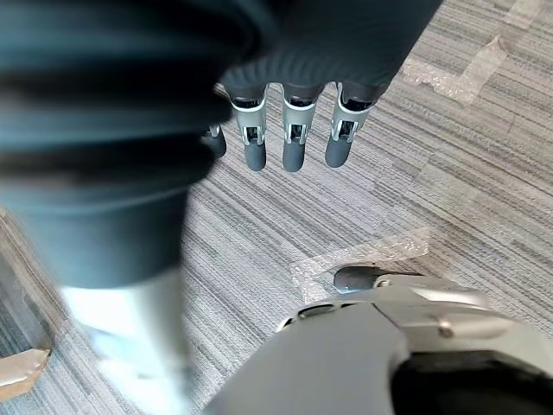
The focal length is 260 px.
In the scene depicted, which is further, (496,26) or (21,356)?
(21,356)

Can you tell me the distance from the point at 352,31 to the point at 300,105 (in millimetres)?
71

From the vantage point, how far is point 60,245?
8.9cm

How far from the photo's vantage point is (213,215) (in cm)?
68.6

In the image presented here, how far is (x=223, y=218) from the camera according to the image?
2.223 ft

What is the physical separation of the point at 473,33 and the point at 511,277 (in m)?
0.548

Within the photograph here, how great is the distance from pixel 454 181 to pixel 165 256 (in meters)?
0.609

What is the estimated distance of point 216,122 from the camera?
7.0 cm

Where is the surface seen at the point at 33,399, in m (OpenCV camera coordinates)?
(-0.739, 0.570, 0.792)

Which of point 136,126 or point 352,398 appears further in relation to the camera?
point 352,398

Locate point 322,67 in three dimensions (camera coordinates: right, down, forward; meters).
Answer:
(0.015, -0.041, 0.072)

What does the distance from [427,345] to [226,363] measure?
1.966ft

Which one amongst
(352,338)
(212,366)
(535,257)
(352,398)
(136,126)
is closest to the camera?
(136,126)

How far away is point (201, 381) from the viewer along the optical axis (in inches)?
24.66

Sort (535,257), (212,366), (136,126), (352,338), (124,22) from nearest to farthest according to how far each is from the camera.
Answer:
1. (124,22)
2. (136,126)
3. (352,338)
4. (535,257)
5. (212,366)

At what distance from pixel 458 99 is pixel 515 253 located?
341mm

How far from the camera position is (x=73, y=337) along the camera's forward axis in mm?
804

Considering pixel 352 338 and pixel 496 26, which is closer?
pixel 352 338

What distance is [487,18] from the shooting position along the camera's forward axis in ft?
1.927

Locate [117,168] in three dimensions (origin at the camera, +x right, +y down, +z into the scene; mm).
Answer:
(-45, -15, 77)

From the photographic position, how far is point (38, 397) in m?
0.789

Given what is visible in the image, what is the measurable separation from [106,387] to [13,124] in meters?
0.949

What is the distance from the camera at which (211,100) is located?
2.48 inches
